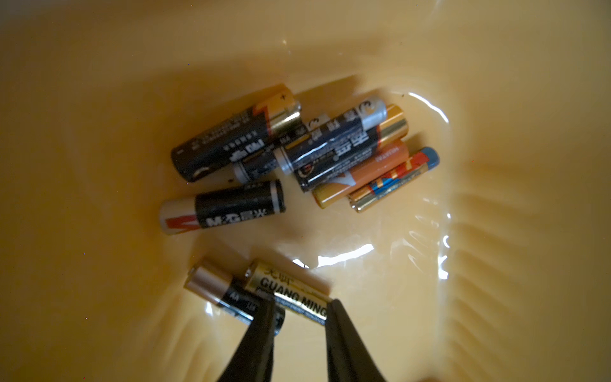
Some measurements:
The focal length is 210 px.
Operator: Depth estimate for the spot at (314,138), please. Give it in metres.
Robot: About 0.082 m
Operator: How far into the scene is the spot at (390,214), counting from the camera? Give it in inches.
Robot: About 4.4 in
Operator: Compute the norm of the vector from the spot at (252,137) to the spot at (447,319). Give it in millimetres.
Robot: About 160 mm
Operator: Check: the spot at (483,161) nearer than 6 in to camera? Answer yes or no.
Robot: Yes
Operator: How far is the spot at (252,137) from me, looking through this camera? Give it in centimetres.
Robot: About 8.1 cm
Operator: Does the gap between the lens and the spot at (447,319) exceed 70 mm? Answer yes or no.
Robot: Yes
